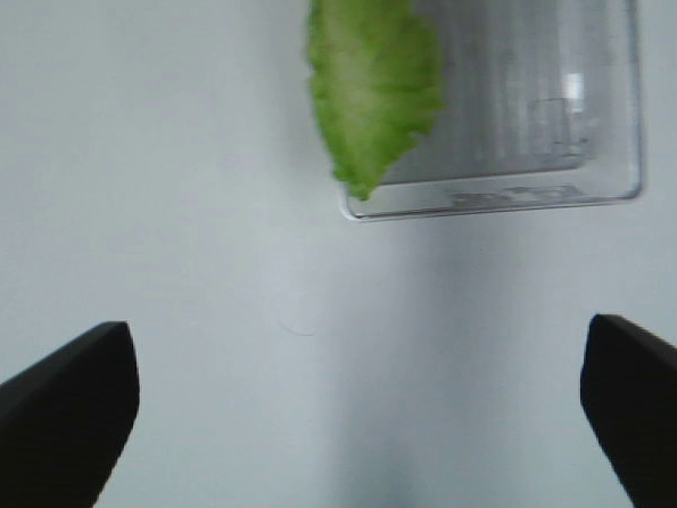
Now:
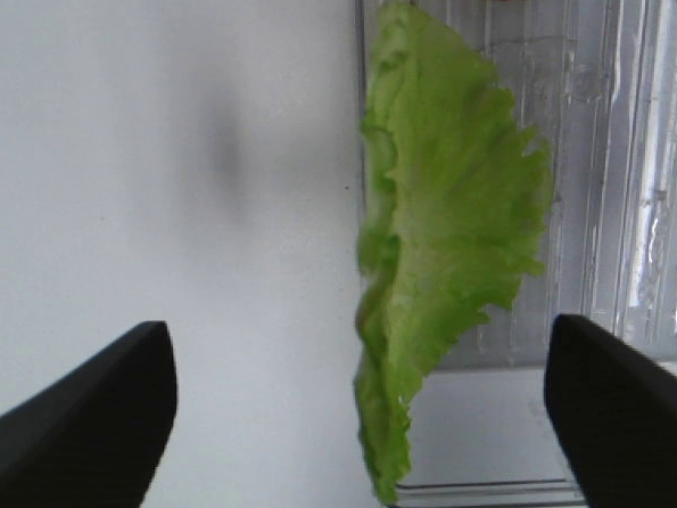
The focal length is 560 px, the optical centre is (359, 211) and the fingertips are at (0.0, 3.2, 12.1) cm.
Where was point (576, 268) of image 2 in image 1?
[468, 106]
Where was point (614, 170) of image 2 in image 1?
[482, 38]
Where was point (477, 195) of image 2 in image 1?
[394, 57]
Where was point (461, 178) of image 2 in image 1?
[384, 47]
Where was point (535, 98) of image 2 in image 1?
out of view
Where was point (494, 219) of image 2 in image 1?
[408, 74]
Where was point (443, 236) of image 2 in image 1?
[377, 84]
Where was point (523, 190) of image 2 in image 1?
[425, 55]
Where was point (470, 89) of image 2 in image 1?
out of view
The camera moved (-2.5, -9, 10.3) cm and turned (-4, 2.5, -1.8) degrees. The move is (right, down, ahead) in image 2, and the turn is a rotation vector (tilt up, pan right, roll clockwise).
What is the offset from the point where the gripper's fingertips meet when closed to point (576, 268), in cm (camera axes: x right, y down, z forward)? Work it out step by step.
Match in image 1: (468, 106)
Lens distortion: small
With the camera's turn undone = (468, 106) rotated by (4, -2.5, 1.8) degrees = (448, 69)
Shift in y = 69 − 268 = -199 px
Pixels from centre = 69 − 211 = -142 px
Depth = (focal length × move down − pixels from centre × move ahead) ÷ shift = (560 × (-9) − (-142) × 10.3) ÷ (-199) = (-5040 − (-1462.6)) ÷ (-199) = -3577.4 ÷ (-199) = 18.0 cm
Right of the camera = (x − centre x) × depth ÷ focal length = (576 − 359) × 18.0 ÷ 560 = 7.0 cm
Down from the camera = (y − centre y) × depth ÷ focal length = (268 − 211) × 18.0 ÷ 560 = 1.8 cm
From the fingertips = (right, down, depth) − fingertips = (7.0, 1.8, 18.0) − (0.0, 3.2, 12.1) = (7.0, -1.4, 5.9) cm
If I closed now, would that point be between the fingertips? no
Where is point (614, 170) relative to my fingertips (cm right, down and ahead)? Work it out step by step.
Match in image 1: (482, 38)
Lens distortion: small
With the camera's turn undone = (482, 38) rotated by (4, -2.5, 1.8) degrees = (465, 0)
Shift in y = 0 − 170 = -170 px
Pixels from centre = 0 − 211 = -211 px
Depth = (focal length × move down − pixels from centre × move ahead) ÷ shift = (560 × (-9) − (-211) × 10.3) ÷ (-170) = (-5040 − (-2173.3)) ÷ (-170) = -2866.7 ÷ (-170) = 16.9 cm
Right of the camera = (x − centre x) × depth ÷ focal length = (614 − 359) × 16.9 ÷ 560 = 7.7 cm
Down from the camera = (y − centre y) × depth ÷ focal length = (170 − 211) × 16.9 ÷ 560 = -1.2 cm
From the fingertips = (right, down, depth) − fingertips = (7.7, -1.2, 16.9) − (0.0, 3.2, 12.1) = (7.7, -4.4, 4.8) cm
If I closed now, would that point be between the fingertips? no
